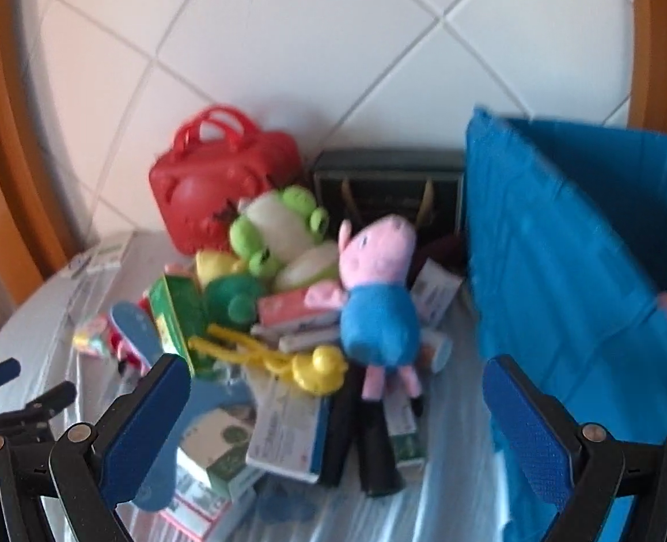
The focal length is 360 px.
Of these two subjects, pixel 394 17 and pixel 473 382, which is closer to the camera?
pixel 473 382

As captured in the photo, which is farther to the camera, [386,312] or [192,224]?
[192,224]

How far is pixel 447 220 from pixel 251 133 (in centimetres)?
37.2

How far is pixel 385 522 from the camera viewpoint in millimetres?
289

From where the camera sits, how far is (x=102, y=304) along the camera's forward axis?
24.46 inches

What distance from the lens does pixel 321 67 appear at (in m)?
0.60

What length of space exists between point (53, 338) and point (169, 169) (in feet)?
1.39

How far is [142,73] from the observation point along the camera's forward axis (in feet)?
2.08

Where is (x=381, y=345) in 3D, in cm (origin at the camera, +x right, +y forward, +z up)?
(5.3, 38.7, -8.3)

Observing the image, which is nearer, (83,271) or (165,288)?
(165,288)

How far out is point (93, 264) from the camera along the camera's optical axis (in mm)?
750

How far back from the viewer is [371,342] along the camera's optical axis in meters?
0.39

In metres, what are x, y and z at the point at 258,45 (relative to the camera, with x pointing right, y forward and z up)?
(-0.150, 0.589, 0.442)

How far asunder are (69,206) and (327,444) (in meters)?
1.05

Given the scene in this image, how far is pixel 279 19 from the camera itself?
1.815 feet

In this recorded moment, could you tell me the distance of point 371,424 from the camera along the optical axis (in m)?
0.37

